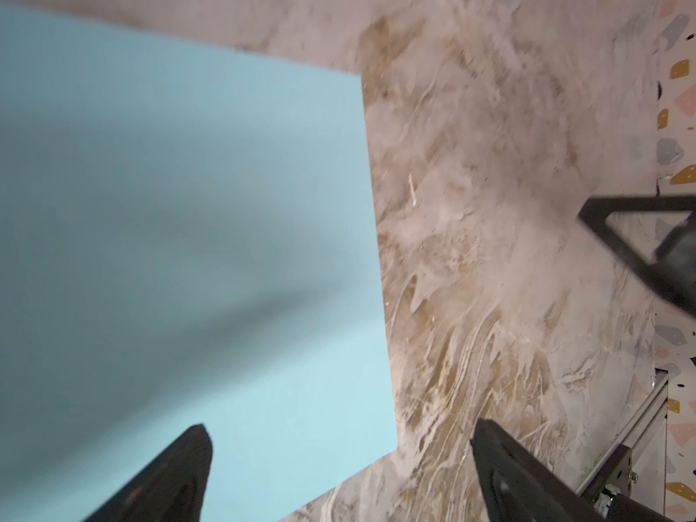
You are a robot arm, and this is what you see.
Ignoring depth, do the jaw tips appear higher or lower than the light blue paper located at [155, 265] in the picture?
lower
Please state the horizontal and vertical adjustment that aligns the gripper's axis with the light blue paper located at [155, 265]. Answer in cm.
6.8cm to the left, then 4.2cm up
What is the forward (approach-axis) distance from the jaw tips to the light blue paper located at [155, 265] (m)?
approx. 0.038m
